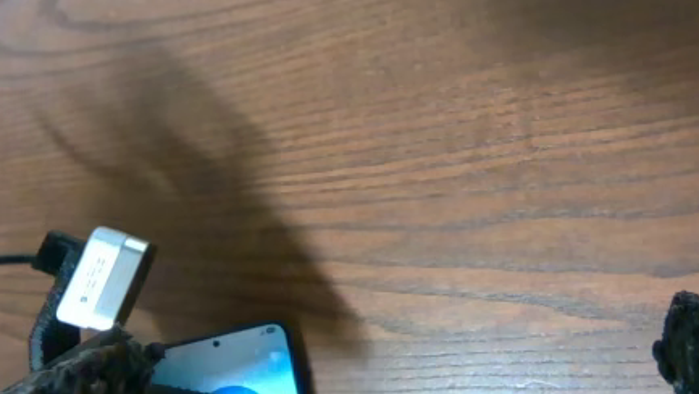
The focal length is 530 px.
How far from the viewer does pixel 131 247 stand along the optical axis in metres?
0.242

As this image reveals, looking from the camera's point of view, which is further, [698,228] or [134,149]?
[134,149]

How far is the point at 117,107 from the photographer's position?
1.200 ft

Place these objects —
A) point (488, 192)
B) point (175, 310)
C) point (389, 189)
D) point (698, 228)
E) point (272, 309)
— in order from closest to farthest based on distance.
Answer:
point (698, 228) < point (488, 192) < point (389, 189) < point (272, 309) < point (175, 310)

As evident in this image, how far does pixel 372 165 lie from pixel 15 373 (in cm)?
31.0

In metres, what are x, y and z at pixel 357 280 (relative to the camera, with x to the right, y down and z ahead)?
(0.005, 0.044, 0.283)

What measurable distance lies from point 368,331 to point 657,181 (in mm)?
158

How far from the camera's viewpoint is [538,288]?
24.4cm

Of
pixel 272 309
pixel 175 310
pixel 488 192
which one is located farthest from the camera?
pixel 175 310

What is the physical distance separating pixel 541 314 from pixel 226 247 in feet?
0.598

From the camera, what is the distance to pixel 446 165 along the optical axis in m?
0.265

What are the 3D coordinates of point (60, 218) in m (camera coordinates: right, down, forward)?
(-0.204, 0.015, 0.383)

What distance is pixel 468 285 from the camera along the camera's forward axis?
0.847 feet

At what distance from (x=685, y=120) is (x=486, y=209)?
96 mm

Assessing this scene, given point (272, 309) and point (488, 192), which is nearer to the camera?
point (488, 192)

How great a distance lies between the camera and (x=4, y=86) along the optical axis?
1.377 ft

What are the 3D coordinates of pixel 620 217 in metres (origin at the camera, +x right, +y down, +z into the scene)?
(0.123, 0.009, 0.230)

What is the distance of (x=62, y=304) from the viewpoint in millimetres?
233

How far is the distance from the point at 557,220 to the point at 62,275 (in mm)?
224

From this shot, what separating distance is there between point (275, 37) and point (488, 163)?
0.491 ft

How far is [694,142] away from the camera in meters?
0.218

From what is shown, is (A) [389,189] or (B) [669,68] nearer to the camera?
(B) [669,68]

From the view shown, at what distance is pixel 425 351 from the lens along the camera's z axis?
0.266m
